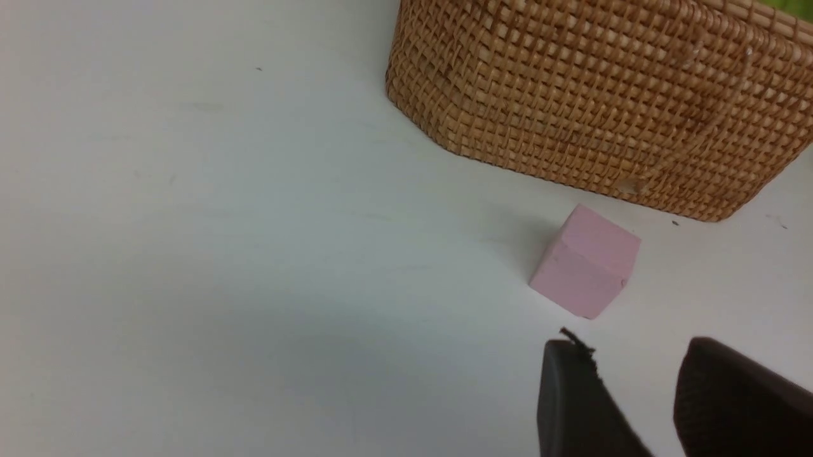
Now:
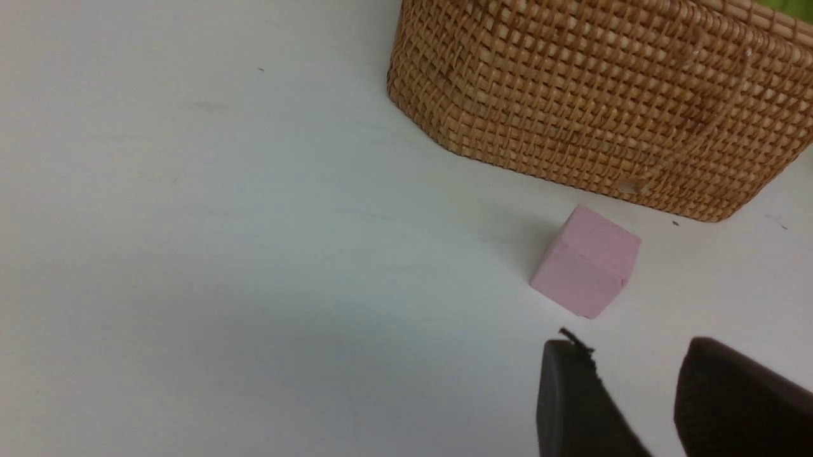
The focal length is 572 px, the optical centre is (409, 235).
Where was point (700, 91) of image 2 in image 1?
[700, 90]
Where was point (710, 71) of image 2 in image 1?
[710, 70]
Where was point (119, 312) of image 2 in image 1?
[115, 313]
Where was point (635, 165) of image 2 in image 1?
[635, 165]
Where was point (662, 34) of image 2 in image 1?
[662, 33]
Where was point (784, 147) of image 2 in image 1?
[784, 147]
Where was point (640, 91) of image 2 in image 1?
[640, 90]
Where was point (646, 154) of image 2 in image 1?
[646, 154]
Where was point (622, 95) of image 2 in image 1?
[622, 94]
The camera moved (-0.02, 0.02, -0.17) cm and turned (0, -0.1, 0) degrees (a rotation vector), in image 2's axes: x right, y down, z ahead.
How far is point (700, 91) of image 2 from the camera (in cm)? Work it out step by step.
In image 1: (700, 90)
Lens distortion: small
Corrected for the turn = (700, 90) rotated by (0, 0.1, 0) degrees = (701, 90)
Disparity in x = 701 - 700 = 1 px, too small to triangulate
Estimated depth ≈ 29.8 cm
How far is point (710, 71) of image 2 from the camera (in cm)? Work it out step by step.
In image 1: (710, 70)
Lens distortion: small
Corrected for the turn = (710, 70) rotated by (0, 0.1, 0) degrees = (711, 70)
Disparity in x = 711 - 710 = 1 px, too small to triangulate
Estimated depth ≈ 29.0 cm
